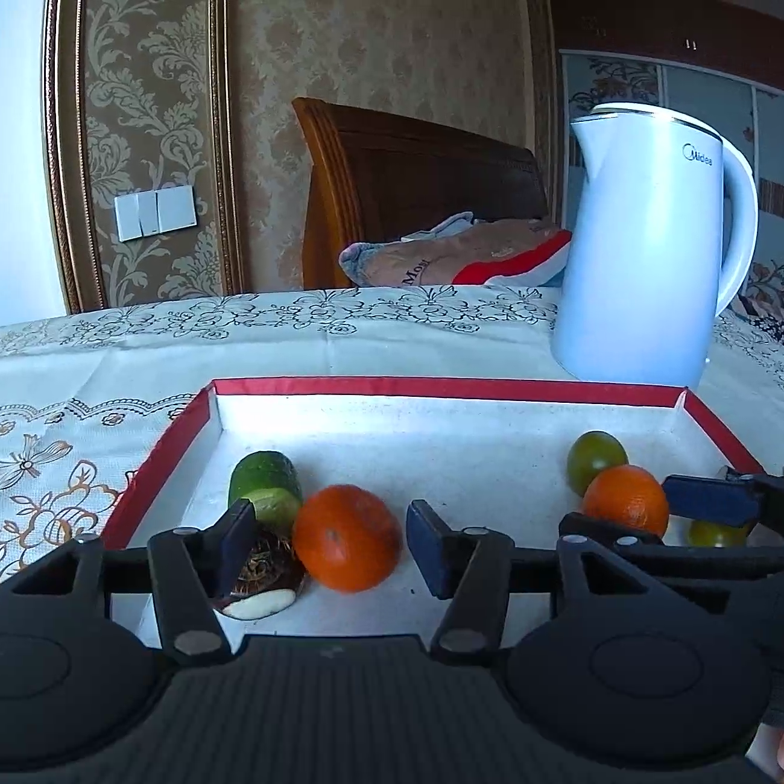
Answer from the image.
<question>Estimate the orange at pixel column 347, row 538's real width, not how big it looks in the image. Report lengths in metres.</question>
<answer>About 0.038 metres.</answer>
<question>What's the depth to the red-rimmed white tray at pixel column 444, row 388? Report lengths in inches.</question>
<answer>About 10.1 inches.</answer>
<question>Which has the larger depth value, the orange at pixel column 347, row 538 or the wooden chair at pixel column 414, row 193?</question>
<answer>The wooden chair.</answer>
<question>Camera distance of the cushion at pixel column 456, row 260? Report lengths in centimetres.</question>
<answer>About 104.2 centimetres.</answer>
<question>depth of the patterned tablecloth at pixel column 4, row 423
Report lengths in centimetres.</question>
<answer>About 29.3 centimetres.</answer>
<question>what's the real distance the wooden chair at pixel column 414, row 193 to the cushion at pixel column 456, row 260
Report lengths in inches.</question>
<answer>About 14.8 inches.</answer>
